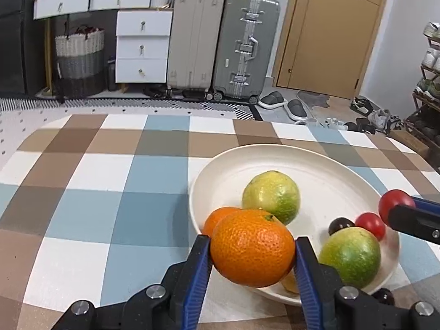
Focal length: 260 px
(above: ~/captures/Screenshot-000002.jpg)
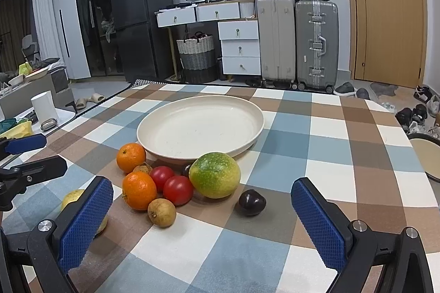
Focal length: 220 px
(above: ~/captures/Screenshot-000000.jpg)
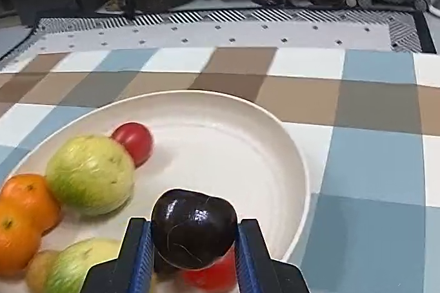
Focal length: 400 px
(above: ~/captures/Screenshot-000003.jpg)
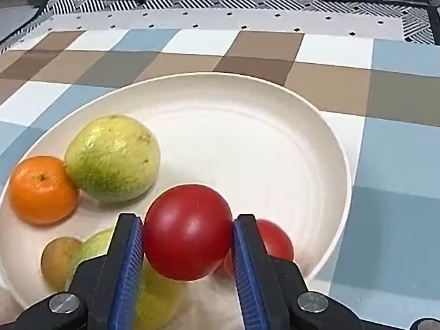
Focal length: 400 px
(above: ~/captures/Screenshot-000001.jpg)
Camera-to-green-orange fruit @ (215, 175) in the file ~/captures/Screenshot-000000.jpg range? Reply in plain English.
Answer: 198 mm or so.
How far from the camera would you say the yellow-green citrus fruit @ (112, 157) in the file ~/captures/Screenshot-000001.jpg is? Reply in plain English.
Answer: The depth is 202 mm.
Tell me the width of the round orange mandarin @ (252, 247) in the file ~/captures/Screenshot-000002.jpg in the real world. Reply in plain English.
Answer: It's about 38 mm across.
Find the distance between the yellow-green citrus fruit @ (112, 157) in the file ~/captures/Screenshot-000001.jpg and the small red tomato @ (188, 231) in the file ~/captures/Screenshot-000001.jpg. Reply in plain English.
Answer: roughly 97 mm
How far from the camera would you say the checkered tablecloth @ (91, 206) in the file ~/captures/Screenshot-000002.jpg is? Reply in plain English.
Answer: Depth: 203 mm.
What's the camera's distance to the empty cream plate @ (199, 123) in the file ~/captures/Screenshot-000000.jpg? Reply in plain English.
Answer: Its depth is about 372 mm.
